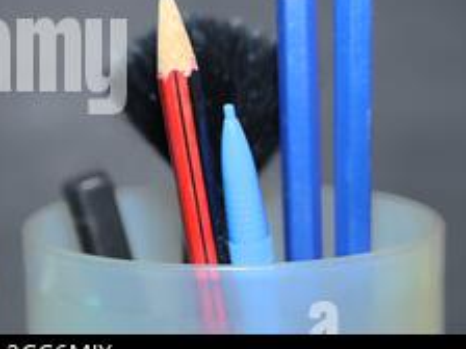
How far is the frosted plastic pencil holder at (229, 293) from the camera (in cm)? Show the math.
Edge pixels: (22, 258), (444, 258)
True span across the line of sight ~ 8.5 cm
Span in pixels = 444 - 22 = 422 px
Focal length ~ 2910 px
Depth = focal length * true span / span in pixels = 2910 * 8.5 / 422 = 58.6 cm
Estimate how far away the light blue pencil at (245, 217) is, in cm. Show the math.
Edge pixels: (230, 103), (258, 329)
True span across the line of sight ~ 4.6 cm
Span in pixels = sqrt((258 - 230)**2 + (329 - 103)**2) = 228 px
Depth = focal length * true span / span in pixels = 2910 * 4.6 / 228 = 58.7 cm
